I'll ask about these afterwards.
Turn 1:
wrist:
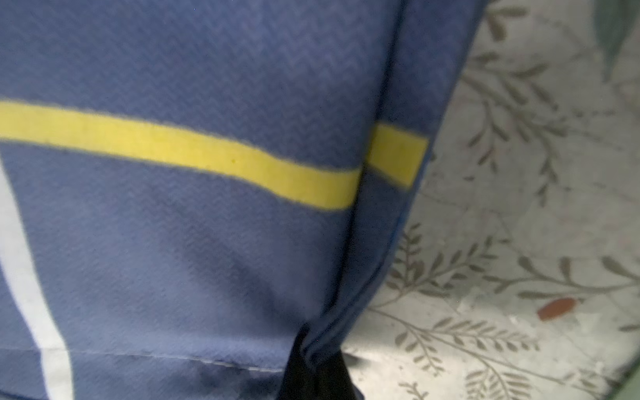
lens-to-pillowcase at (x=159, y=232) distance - 0.071 metres
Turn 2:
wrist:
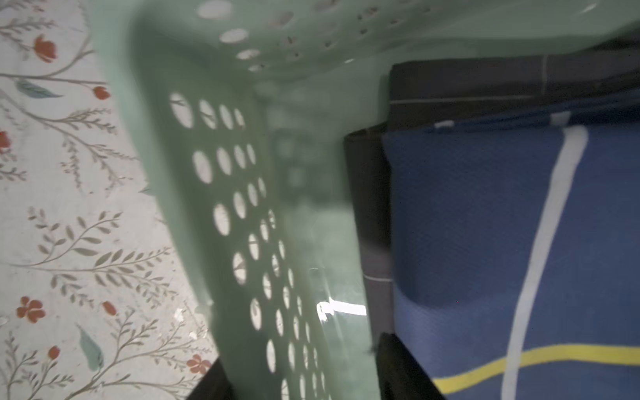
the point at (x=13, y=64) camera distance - 0.138 metres
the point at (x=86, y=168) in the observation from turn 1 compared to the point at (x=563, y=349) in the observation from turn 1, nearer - the point at (x=86, y=168) in the observation from turn 1
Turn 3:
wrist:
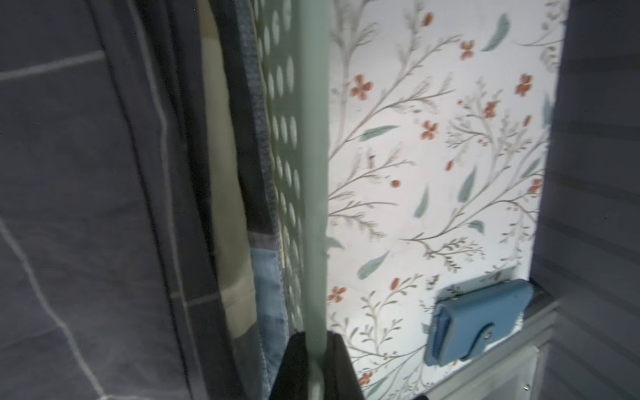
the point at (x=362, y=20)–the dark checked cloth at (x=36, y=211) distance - 0.176 metres
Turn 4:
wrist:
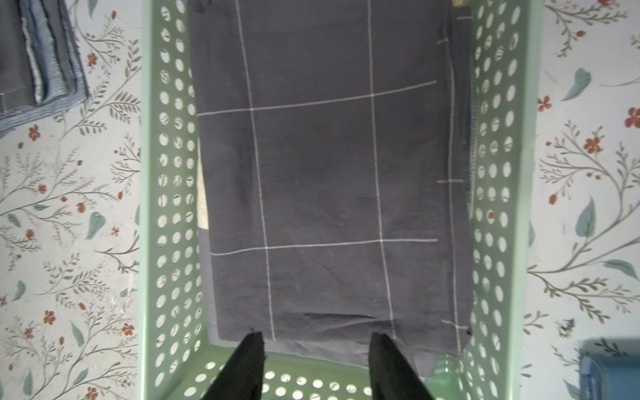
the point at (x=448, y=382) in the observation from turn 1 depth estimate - 0.100 metres
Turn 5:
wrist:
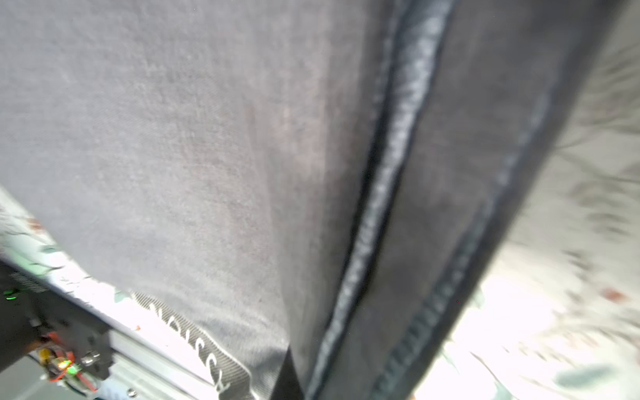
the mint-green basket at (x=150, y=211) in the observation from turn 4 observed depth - 0.191 metres
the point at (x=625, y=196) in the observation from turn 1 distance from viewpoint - 0.066 metres
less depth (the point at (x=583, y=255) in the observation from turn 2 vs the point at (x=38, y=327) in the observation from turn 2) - the point at (x=583, y=255) in the observation from turn 2
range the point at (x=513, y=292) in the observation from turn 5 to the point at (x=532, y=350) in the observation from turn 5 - 0.030 metres
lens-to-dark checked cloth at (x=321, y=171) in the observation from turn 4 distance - 0.194 metres
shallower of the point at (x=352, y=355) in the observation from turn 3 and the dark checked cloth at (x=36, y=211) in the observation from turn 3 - the dark checked cloth at (x=36, y=211) in the observation from turn 3
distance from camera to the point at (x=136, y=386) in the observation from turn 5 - 0.258 metres
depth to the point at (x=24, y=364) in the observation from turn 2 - 0.173 metres
